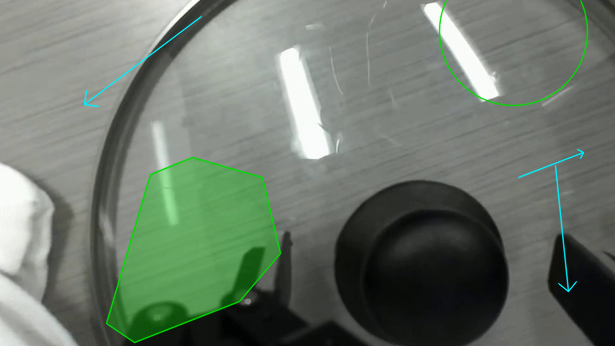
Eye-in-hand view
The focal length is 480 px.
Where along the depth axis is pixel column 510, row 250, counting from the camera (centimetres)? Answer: 19.7
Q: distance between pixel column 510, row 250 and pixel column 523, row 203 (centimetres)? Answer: 2.1
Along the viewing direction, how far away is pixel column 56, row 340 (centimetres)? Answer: 17.9
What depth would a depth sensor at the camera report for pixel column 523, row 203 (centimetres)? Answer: 19.5
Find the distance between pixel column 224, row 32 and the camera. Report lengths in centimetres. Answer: 19.3
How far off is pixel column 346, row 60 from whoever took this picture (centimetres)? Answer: 19.2
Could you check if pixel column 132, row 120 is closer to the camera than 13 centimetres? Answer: No.
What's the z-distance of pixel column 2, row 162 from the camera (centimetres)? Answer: 20.0
